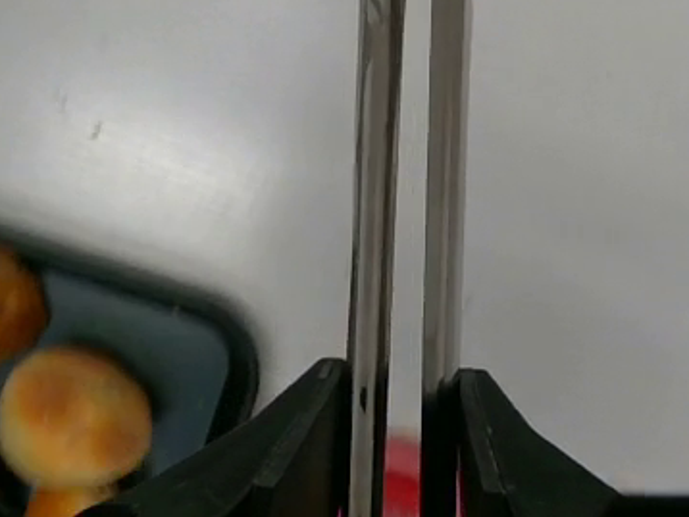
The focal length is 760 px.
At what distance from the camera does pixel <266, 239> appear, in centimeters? 37.5cm
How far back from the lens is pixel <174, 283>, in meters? 0.375m
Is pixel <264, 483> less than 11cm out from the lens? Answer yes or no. yes
